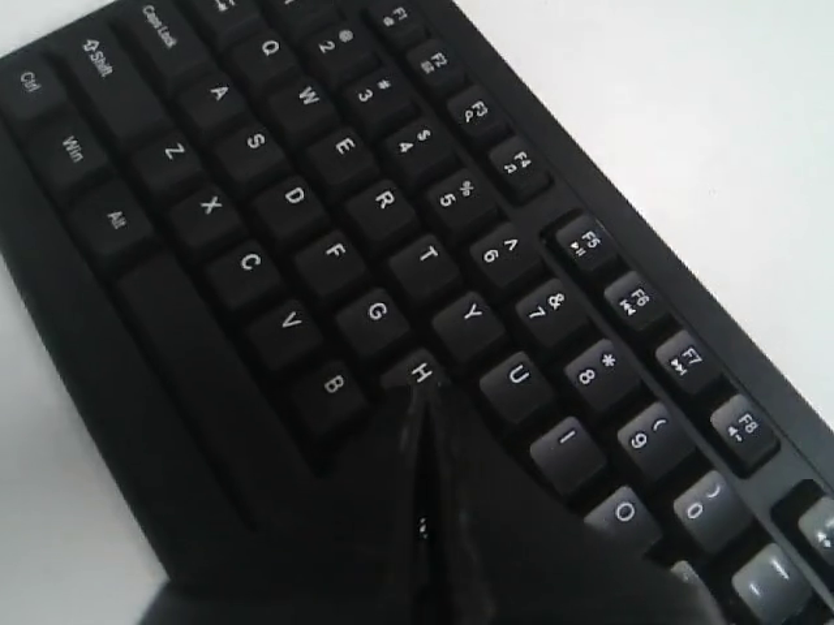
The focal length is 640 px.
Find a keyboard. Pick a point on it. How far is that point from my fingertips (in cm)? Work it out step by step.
Where the fingertips would meet: at (424, 467), depth ~ 12.0 cm
Keyboard: at (284, 211), depth ~ 16.5 cm
Ahead = object depth - fingertip depth = 16.5 - 12.0 = 4.5 cm
Right of the fingertips ~ -3.5 cm
Down from the fingertips ~ -5.3 cm
Straight-line distance = sqrt(ahead**2 + right**2 + down**2) = sqrt(4.5**2 + (-3.5)**2 + (-5.3)**2) = 7.8 cm
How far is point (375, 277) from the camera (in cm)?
16.2
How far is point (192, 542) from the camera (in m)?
0.145
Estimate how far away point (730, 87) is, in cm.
20.8
